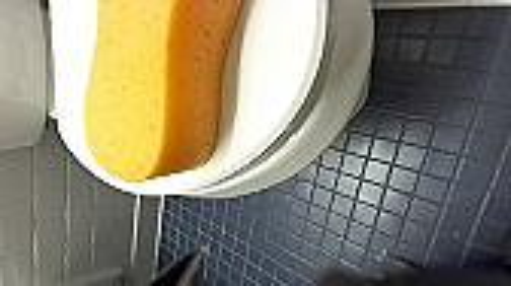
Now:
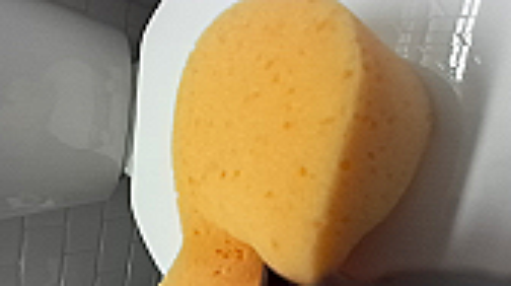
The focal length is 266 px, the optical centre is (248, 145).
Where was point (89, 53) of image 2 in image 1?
out of view
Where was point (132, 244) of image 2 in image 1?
[67, 193]
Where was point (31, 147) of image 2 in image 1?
out of view
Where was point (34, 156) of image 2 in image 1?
out of view
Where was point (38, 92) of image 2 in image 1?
out of view
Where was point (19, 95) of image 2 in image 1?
out of view
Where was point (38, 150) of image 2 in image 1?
out of view
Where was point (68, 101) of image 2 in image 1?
out of view
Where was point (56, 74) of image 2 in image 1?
out of view
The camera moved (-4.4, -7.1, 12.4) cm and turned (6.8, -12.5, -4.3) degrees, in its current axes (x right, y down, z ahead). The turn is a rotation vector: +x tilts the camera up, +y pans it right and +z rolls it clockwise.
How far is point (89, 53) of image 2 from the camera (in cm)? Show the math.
Same point in image 1: out of view, so can't triangulate
Estimated depth ≈ 36.0 cm
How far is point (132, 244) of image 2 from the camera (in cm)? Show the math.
Same point in image 1: (67, 193)
Lens distortion: small
With the camera's turn undone = (67, 193) rotated by (-6.8, 12.5, 4.3) degrees = (135, 208)
Parallax in y = 208 - 244 = -36 px
Pixels from centre = 208 - 145 = 63 px
Depth = (focal length · move down - pixels from centre · move ahead) / parallax = (266 · (-7.1) - 63 · 12.4) / (-36) = (-1888.6 - 781.2) / (-36) = -2669.8 / (-36) = 74.2 cm
